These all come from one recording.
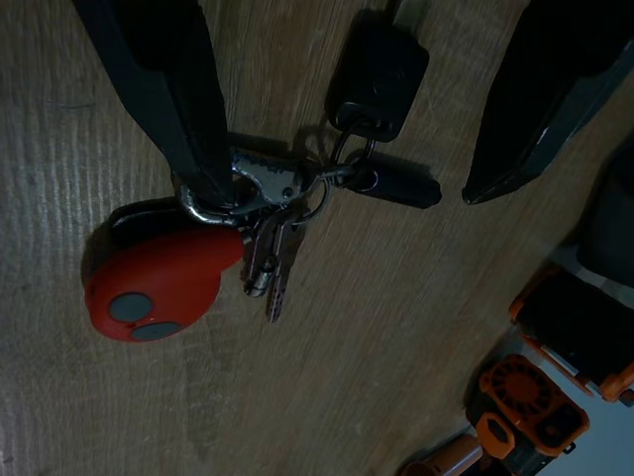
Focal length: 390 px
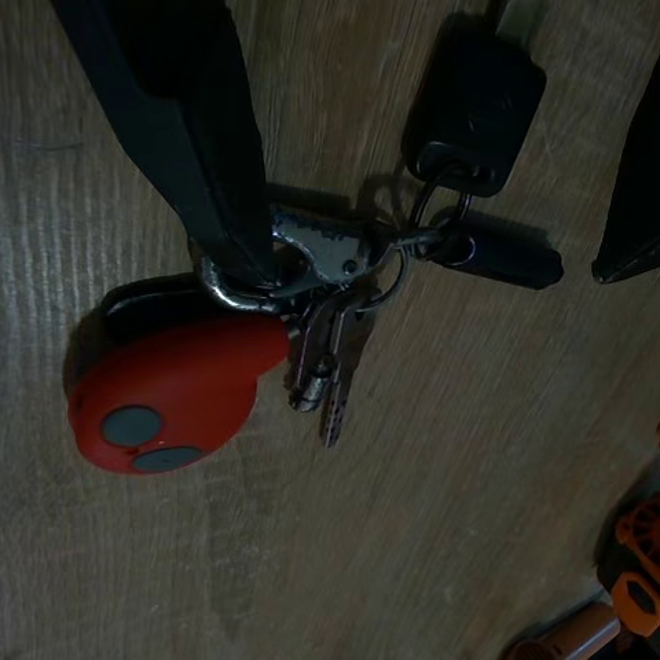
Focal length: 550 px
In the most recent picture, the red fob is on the left.
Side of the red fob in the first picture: left.
